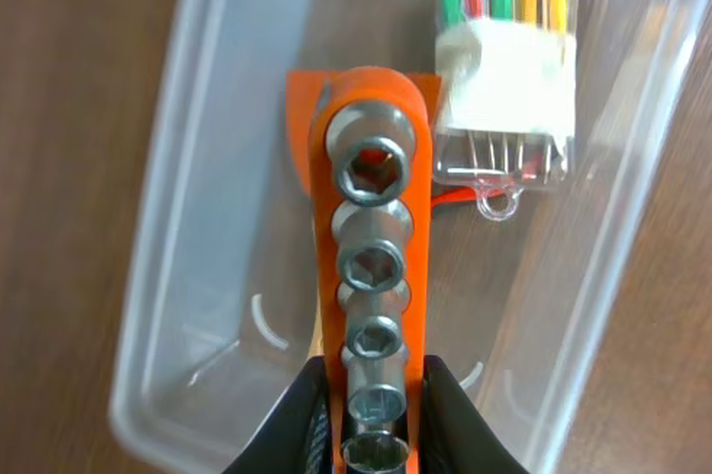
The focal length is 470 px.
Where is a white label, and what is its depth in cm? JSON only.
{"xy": [505, 61], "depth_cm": 21.9}
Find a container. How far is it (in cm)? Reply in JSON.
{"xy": [280, 12], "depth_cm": 24.9}
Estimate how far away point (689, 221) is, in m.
0.26
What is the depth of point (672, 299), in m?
0.26
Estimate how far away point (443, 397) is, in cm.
7.3
